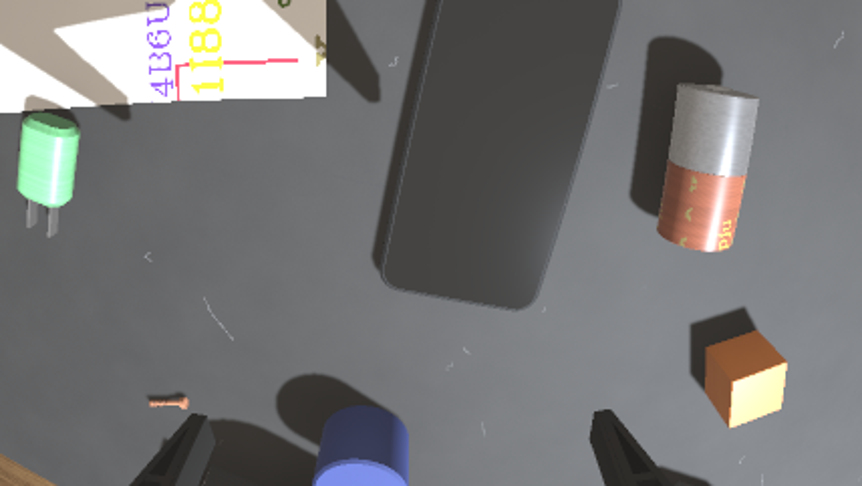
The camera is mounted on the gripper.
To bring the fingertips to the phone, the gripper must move 34 mm right, 50 mm up and 106 mm forward.
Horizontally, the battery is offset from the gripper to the right.
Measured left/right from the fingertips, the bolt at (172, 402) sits 125 mm left.
